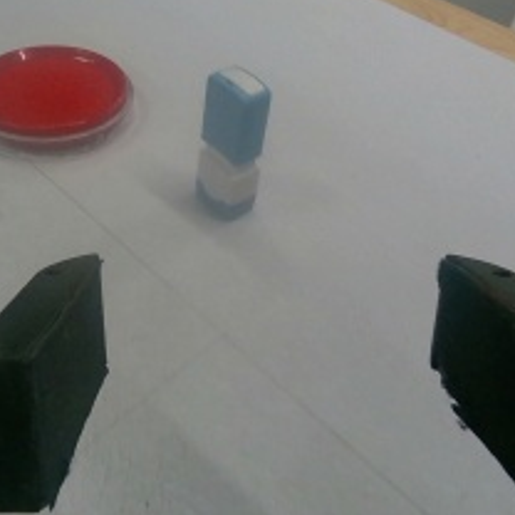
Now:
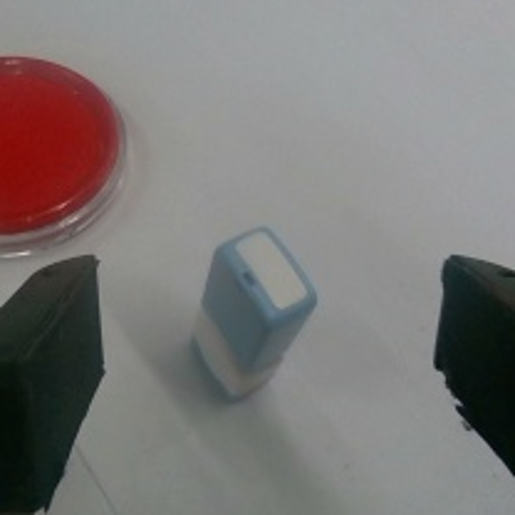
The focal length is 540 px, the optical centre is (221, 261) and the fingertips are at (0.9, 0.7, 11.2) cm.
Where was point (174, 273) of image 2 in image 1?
[178, 158]
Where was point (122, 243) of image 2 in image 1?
[138, 146]
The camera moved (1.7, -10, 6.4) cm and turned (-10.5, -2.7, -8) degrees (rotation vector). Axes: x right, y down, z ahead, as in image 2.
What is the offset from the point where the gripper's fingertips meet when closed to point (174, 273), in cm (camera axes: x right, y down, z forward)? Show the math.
Same point in image 1: (178, 158)
Lens distortion: small
Without the rotation = (178, 158) rotated by (10.5, 2.7, 8) degrees = (225, 48)
Parallax in y = 48 - 273 = -225 px
Pixels from centre = 48 - 261 = -213 px
Depth = (focal length * move down - pixels from centre * move ahead) / parallax = (540 * (-10) - (-213) * 6.4) / (-225) = (-5400 - (-1363.2)) / (-225) = -4036.8 / (-225) = 17.9 cm
Right of the camera = (x - centre x) * depth / focal length = (174 - 221) * 17.9 / 540 = -1.6 cm
Down from the camera = (y - centre y) * depth / focal length = (273 - 261) * 17.9 / 540 = 0.4 cm
Offset = (right, down, depth) - fingertips = (-1.6, 0.4, 17.9) - (0.9, 0.7, 11.2) = (-2.5, -0.3, 6.7) cm
If I closed now, would that point be between the fingertips? no
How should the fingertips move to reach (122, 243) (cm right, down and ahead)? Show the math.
Same point in image 1: (138, 146)
Lens distortion: small
Without the rotation = (138, 146) rotated by (10.5, 2.7, 8) degrees = (185, 29)
Parallax in y = 29 - 243 = -214 px
Pixels from centre = 29 - 261 = -232 px
Depth = (focal length * move down - pixels from centre * move ahead) / parallax = (540 * (-10) - (-232) * 6.4) / (-214) = (-5400 - (-1484.8)) / (-214) = -3915.2 / (-214) = 18.3 cm
Right of the camera = (x - centre x) * depth / focal length = (122 - 221) * 18.3 / 540 = -3.4 cm
Down from the camera = (y - centre y) * depth / focal length = (243 - 261) * 18.3 / 540 = -0.6 cm
Offset = (right, down, depth) - fingertips = (-3.4, -0.6, 18.3) - (0.9, 0.7, 11.2) = (-4.3, -1.3, 7.1) cm
If I closed now, would that point be between the fingertips? no
